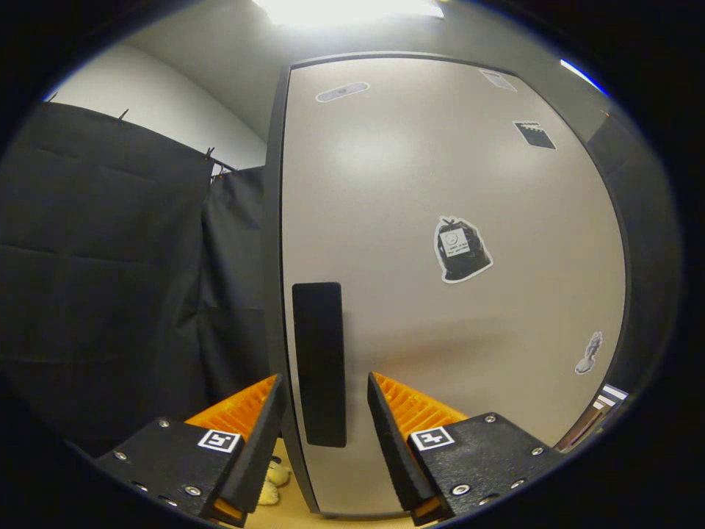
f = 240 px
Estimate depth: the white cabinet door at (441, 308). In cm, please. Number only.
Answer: 16.6
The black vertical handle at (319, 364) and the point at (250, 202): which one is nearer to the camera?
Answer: black vertical handle at (319, 364)
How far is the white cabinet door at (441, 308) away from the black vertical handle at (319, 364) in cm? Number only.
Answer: 9.9
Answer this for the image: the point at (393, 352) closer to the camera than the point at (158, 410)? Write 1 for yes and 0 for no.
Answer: 1
